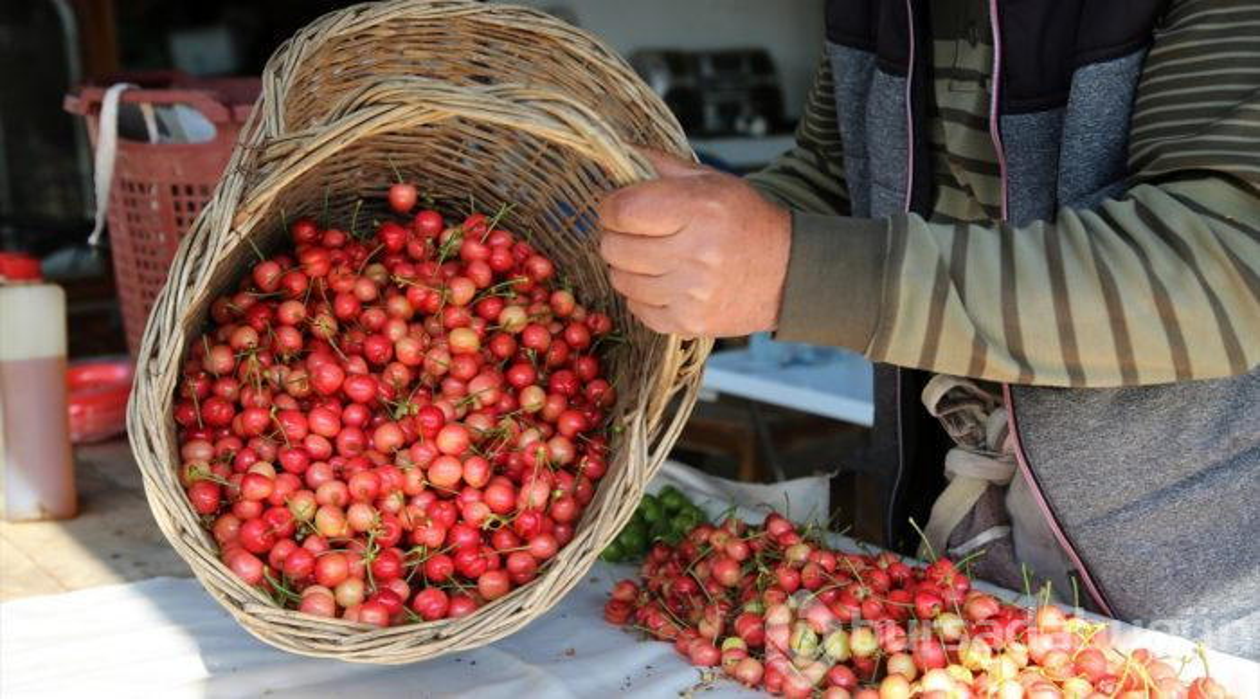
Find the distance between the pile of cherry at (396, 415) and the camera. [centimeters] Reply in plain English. The depth of the pile of cherry at (396, 415) is 106.8 centimeters.
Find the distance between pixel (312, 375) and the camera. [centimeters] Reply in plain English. The depth of pixel (312, 375) is 106.4 centimeters.
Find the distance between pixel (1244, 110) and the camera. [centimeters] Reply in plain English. The depth of pixel (1244, 110) is 93.4 centimeters.
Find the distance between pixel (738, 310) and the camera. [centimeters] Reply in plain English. The depth of pixel (738, 310) is 93.6 centimeters.
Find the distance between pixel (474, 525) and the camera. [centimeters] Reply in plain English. The depth of pixel (474, 525) is 102.4 centimeters.
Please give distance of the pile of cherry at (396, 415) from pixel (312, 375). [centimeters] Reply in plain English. The distance from the pile of cherry at (396, 415) to pixel (312, 375) is 5.2 centimeters.
